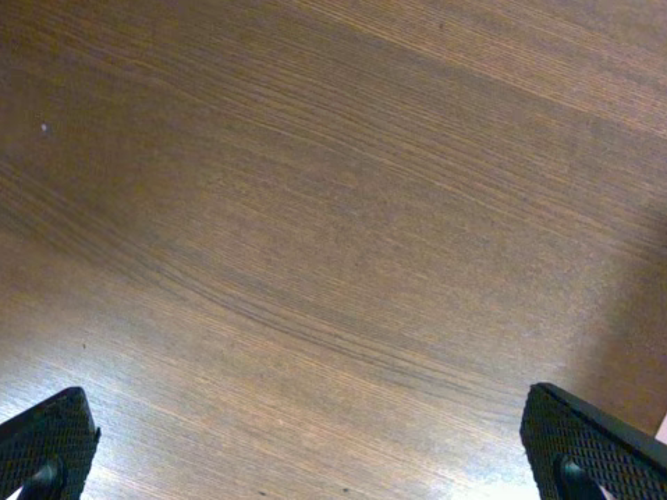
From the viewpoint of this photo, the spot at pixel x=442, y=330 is 394 millimetres away.
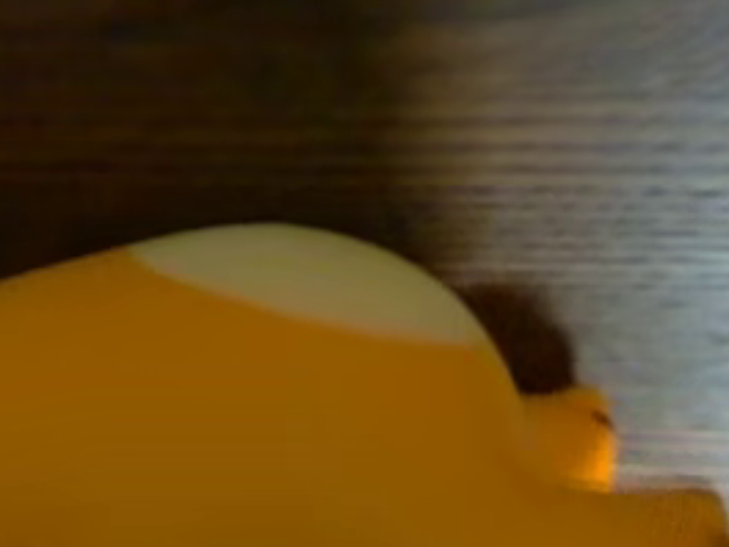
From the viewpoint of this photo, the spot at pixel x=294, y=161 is 103 millimetres away.
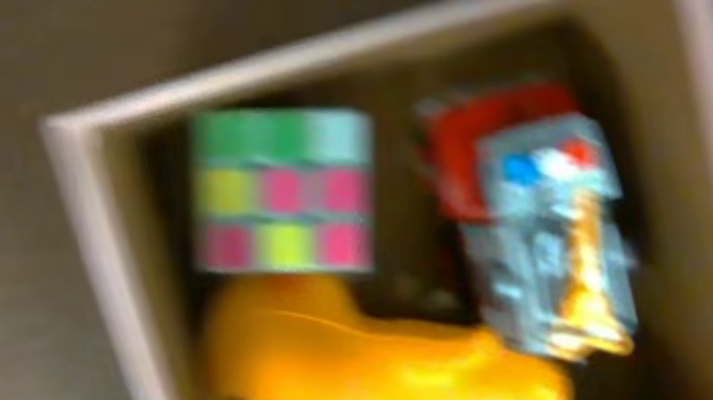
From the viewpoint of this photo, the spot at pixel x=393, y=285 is 293 millimetres away.
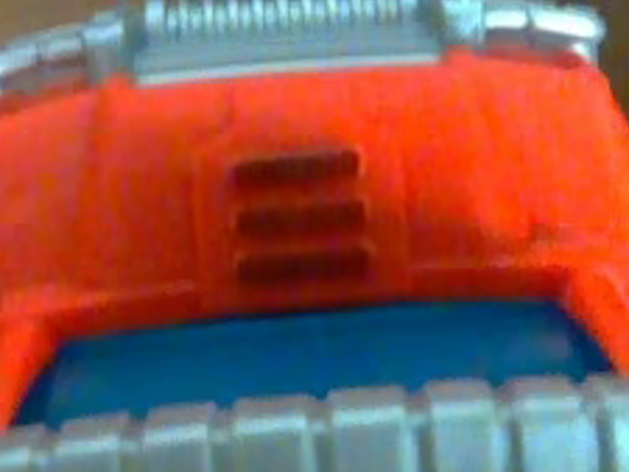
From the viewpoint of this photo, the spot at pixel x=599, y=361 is 72 millimetres away.
